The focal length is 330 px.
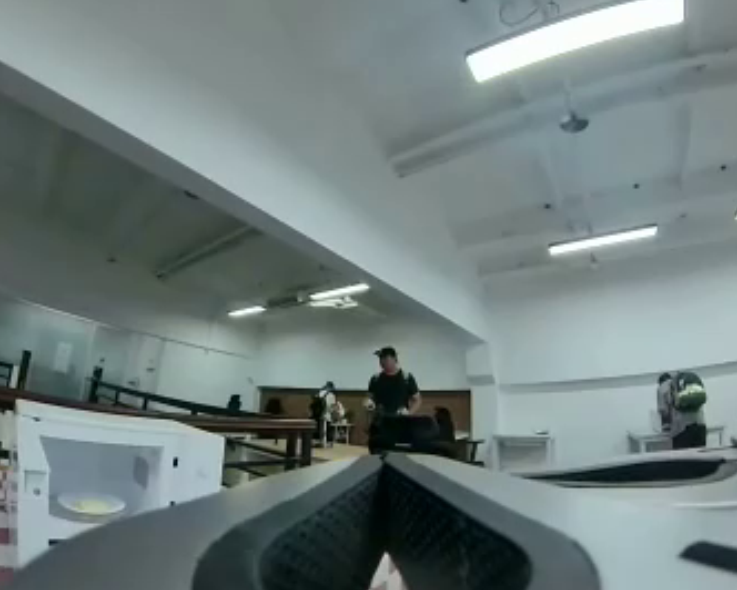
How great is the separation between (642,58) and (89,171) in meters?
5.893

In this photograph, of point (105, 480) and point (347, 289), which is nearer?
point (105, 480)

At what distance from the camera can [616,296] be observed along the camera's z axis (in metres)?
4.111

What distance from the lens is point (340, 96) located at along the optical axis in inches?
106.22

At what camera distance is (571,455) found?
4.002m

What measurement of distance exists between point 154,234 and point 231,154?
13.149 ft

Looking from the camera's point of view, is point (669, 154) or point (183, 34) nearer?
point (183, 34)

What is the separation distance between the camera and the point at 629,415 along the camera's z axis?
145.37 inches

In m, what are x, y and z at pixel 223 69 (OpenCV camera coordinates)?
(-0.902, -1.389, 1.748)

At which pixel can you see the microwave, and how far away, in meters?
(101, 480), 0.699 meters

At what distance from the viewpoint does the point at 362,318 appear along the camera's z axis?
248.03 inches

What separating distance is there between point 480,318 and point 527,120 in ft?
9.870

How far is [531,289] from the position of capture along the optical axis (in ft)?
15.942

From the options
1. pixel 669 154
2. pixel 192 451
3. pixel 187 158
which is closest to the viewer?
pixel 192 451

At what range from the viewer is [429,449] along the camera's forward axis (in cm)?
165.4

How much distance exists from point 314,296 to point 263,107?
3717 millimetres

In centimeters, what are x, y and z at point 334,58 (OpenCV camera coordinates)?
(-28.7, -193.8, 240.3)

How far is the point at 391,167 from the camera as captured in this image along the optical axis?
3.281 metres
